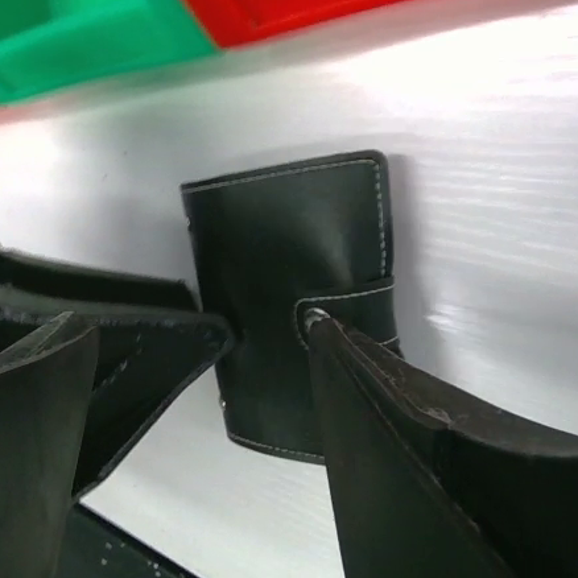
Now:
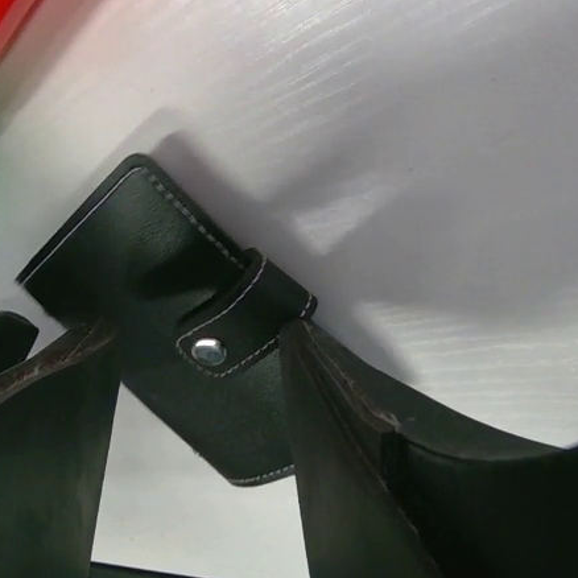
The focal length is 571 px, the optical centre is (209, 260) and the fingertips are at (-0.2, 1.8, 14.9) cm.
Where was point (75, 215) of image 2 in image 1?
[283, 166]
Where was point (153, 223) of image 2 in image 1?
[340, 209]
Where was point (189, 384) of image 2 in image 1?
[276, 341]
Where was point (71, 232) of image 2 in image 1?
[266, 177]
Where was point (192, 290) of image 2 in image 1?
[334, 267]
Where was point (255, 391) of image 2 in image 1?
[310, 375]
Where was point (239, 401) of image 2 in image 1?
[303, 376]
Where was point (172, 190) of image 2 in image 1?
[383, 193]
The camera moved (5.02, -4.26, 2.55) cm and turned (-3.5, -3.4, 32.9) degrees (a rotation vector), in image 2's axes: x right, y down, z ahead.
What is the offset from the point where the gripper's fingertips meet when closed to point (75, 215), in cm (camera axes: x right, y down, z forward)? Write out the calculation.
In image 1: (283, 166)
Lens distortion: small
Corrected for the turn = (283, 166) rotated by (3.5, 3.4, -32.9) degrees = (243, 96)
Parallax in x = 243 − 75 = 168 px
Pixels from centre = 243 − 209 = 34 px
Depth = (focal length × move right − pixels from centre × move ahead) ÷ parallax = (571 × 5.02 − 34 × 2.55) ÷ 168 = (2866.42 − 86.7) ÷ 168 = 2779.72 ÷ 168 = 16.5 cm
Right of the camera = (x − centre x) × depth ÷ focal length = (75 − 209) × 16.5 ÷ 571 = -3.9 cm
Down from the camera = (y − centre y) × depth ÷ focal length = (215 − 260) × 16.5 ÷ 571 = -1.3 cm
Offset = (right, down, depth) − fingertips = (-3.9, -1.3, 16.5) − (-0.2, 1.8, 14.9) = (-3.7, -3.1, 1.6) cm
Would closing now pinch that exact spot? no
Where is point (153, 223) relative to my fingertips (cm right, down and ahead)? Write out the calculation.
In image 1: (340, 209)
Lens distortion: small
Corrected for the turn = (340, 209) rotated by (3.5, 3.4, -32.9) degrees = (316, 100)
Parallax in x = 316 − 153 = 163 px
Pixels from centre = 316 − 209 = 107 px
Depth = (focal length × move right − pixels from centre × move ahead) ÷ parallax = (571 × 5.02 − 107 × 2.55) ÷ 163 = (2866.42 − 272.85) ÷ 163 = 2593.57 ÷ 163 = 15.9 cm
Right of the camera = (x − centre x) × depth ÷ focal length = (153 − 209) × 15.9 ÷ 571 = -1.6 cm
Down from the camera = (y − centre y) × depth ÷ focal length = (223 − 260) × 15.9 ÷ 571 = -1.0 cm
Offset = (right, down, depth) − fingertips = (-1.6, -1.0, 15.9) − (-0.2, 1.8, 14.9) = (-1.4, -2.8, 1.0) cm
Would closing now pinch that exact spot? no
